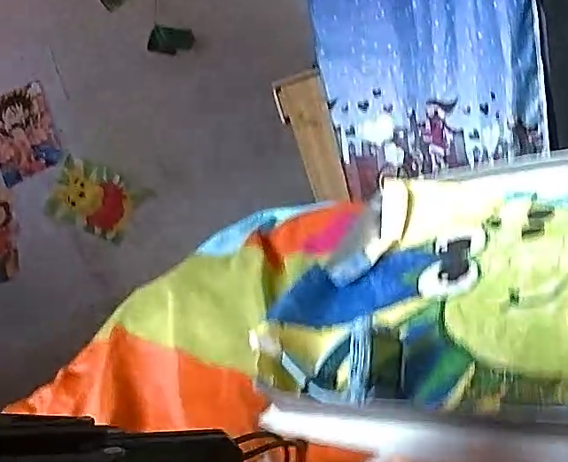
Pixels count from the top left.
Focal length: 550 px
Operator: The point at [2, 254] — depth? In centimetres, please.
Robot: 193
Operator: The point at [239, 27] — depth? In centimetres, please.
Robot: 251
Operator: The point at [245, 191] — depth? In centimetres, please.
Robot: 255
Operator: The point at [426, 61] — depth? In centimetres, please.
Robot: 120
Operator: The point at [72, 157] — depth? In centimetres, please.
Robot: 210
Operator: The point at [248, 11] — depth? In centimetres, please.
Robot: 254
